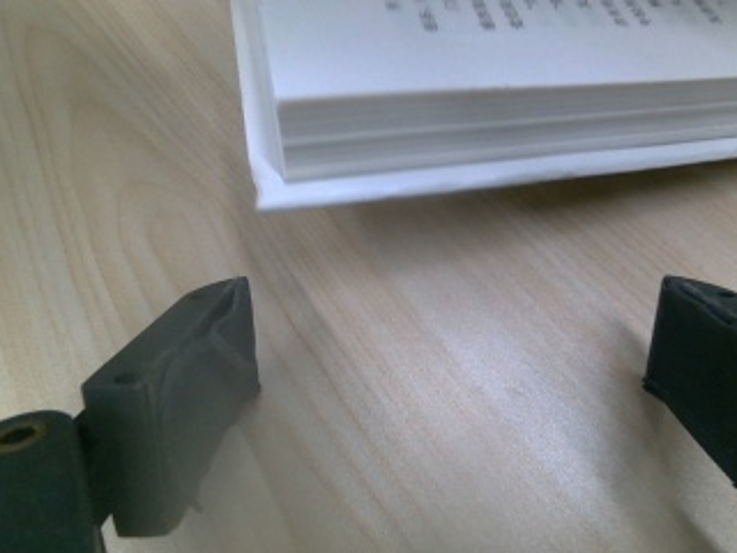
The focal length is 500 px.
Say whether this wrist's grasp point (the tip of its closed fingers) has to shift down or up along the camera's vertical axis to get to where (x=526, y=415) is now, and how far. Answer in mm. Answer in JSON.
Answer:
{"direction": "down", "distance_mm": 21}

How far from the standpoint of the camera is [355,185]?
3.74 inches

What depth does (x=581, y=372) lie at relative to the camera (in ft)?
0.332

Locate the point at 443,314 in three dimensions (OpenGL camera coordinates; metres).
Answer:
(0.017, -0.008, -0.110)

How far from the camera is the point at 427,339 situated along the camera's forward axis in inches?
4.22

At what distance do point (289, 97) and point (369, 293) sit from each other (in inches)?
1.87

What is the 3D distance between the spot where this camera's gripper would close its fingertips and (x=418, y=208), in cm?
2.7

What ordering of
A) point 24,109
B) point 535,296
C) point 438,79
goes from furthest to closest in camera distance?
point 24,109
point 535,296
point 438,79

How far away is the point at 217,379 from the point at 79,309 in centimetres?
5.7

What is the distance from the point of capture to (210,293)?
0.084 m

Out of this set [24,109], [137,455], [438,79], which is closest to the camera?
[137,455]

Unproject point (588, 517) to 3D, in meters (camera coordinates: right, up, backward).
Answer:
(0.040, -0.044, -0.088)

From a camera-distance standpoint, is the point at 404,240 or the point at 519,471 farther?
the point at 404,240

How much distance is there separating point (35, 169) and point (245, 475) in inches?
3.98

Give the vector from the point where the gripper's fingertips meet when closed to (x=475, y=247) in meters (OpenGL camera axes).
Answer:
(0.008, 0.013, -0.006)

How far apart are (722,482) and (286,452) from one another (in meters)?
0.083

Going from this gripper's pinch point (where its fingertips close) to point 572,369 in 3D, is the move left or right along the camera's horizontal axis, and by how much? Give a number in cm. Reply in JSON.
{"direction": "right", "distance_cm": 2.5}

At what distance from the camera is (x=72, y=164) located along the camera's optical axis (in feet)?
0.454

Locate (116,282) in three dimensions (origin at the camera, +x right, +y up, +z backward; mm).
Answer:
(-58, -1, -120)

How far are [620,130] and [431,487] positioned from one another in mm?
80

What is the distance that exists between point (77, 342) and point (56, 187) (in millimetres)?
46

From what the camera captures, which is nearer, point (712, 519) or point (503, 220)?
point (712, 519)

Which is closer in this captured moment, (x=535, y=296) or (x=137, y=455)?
(x=137, y=455)

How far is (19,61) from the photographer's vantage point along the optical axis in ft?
0.525

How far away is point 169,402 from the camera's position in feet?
0.217

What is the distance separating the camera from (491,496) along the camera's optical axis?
92mm

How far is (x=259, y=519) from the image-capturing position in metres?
0.093
